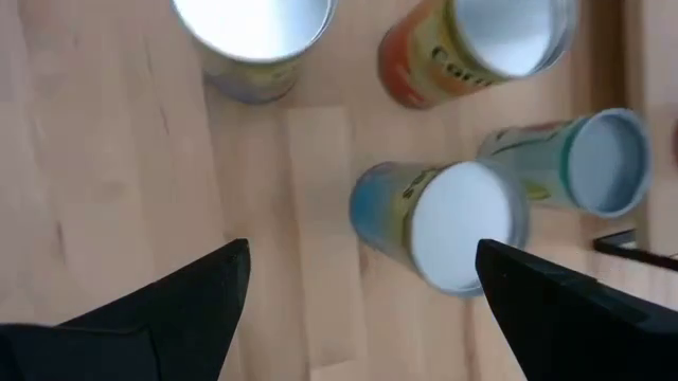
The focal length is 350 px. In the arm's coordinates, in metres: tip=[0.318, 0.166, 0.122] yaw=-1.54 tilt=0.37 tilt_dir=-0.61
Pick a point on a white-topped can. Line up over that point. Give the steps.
White-topped can: pixel (427, 207)
Where the gripper would land: (309, 208)
Gap right in the picture ≈ 0.037 m
Gap up in the picture ≈ 0.009 m
Picture right, in the arm's axes = (cos(yaw), sin(yaw)) = (cos(-1.54), sin(-1.54)) = (0.031, -1.000)
Picture up, in the arm's axes = (-sin(yaw), cos(yaw)) = (1.000, 0.031)
Move = gap right · picture right + gap up · picture up = 0.037 · (0.031, -1.000) + 0.009 · (1.000, 0.031) = (0.010, -0.037) m
Target = tip + move = (0.318, 0.166) + (0.010, -0.037) = (0.328, 0.129) m
Length of the move = √(0.010² + (-0.037)²) = 0.038 m
Lined up to begin with (within 0.02 m)? 0.038 ≥ 0.02, so no
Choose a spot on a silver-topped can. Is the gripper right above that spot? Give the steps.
Silver-topped can: pixel (580, 159)
Where the gripper would land: (309, 208)
Gap right in the picture ≈ 0.142 m
Gap up in the picture ≈ 0.032 m
Picture right, in the arm's axes = (cos(yaw), sin(yaw)) = (cos(-1.54), sin(-1.54)) = (0.031, -1.000)
Picture up, in the arm's axes = (-sin(yaw), cos(yaw)) = (1.000, 0.031)
Move = gap right · picture right + gap up · picture up = 0.142 · (0.031, -1.000) + 0.032 · (1.000, 0.031) = (0.036, -0.141) m
Target = tip + move = (0.318, 0.166) + (0.036, -0.141) = (0.354, 0.025) m
Length of the move = √(0.036² + (-0.141)²) = 0.146 m
Lined up (within 0.02 m)? 0.146 ≥ 0.02, so no
